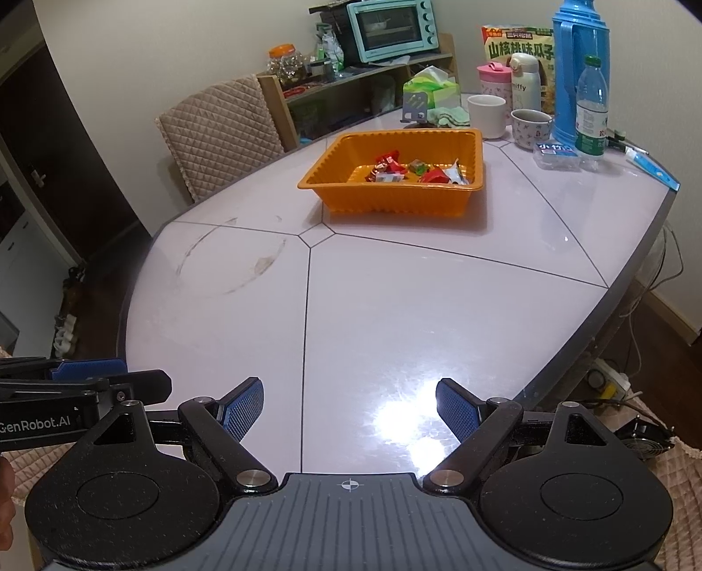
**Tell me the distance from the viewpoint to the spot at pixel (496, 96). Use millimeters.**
588 millimeters

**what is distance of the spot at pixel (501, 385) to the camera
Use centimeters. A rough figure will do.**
28 centimeters

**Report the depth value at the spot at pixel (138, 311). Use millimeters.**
496 millimeters

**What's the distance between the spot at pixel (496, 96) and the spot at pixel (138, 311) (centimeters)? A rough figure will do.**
84 centimeters

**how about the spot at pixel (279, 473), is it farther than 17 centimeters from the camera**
Yep

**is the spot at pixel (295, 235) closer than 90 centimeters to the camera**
Yep

